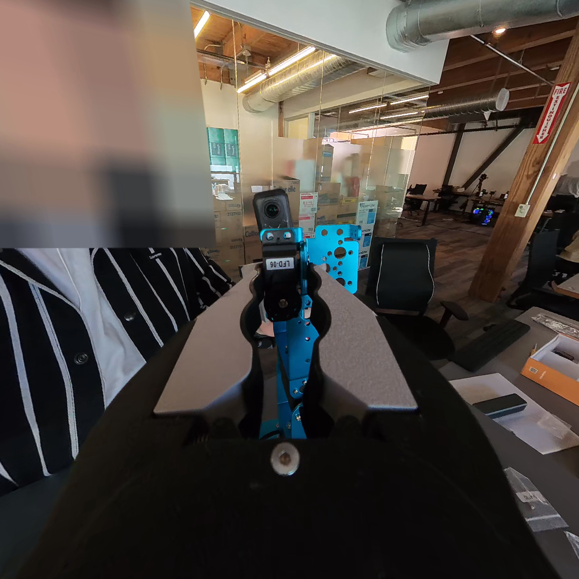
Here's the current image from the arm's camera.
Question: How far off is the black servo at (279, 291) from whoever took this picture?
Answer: about 14.1 cm

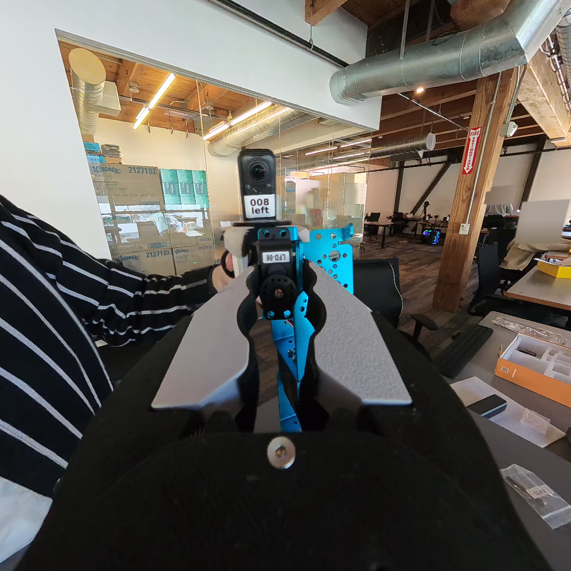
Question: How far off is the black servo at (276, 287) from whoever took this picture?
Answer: about 13.4 cm

